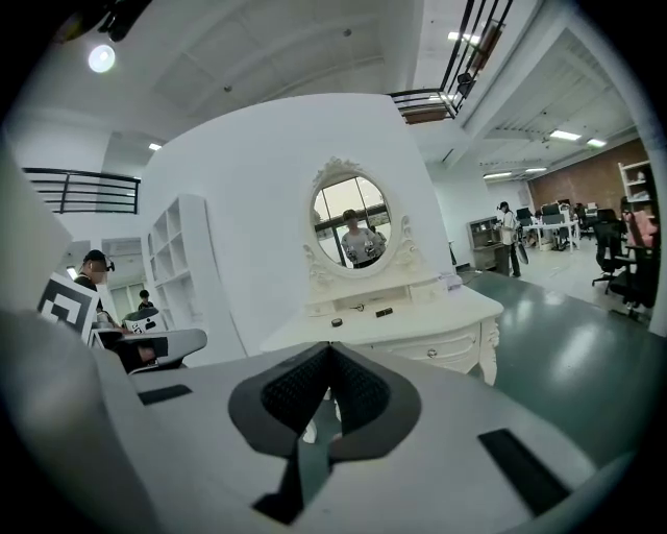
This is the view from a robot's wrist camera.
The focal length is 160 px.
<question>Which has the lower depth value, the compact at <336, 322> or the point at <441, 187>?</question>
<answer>the compact at <336, 322></answer>
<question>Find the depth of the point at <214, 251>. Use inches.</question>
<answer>46.9 in</answer>
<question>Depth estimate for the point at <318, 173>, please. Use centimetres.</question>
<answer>84.3 cm</answer>
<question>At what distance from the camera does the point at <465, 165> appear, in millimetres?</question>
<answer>2671 mm</answer>
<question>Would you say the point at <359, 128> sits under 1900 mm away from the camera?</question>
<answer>yes</answer>
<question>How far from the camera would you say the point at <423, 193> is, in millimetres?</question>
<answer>770 mm</answer>
